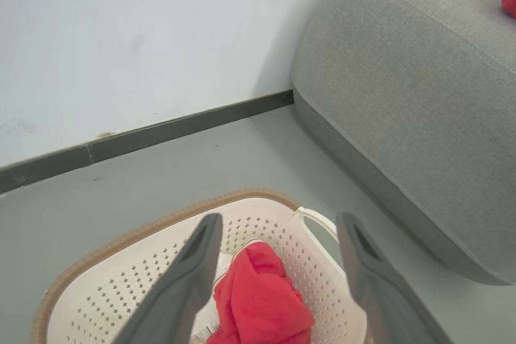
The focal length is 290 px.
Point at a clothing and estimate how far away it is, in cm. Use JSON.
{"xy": [256, 324], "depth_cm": 30.1}
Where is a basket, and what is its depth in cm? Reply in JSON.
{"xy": [103, 289], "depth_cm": 27.9}
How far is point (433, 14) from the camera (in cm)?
38.0
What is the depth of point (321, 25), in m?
0.485
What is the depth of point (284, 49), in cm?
57.3
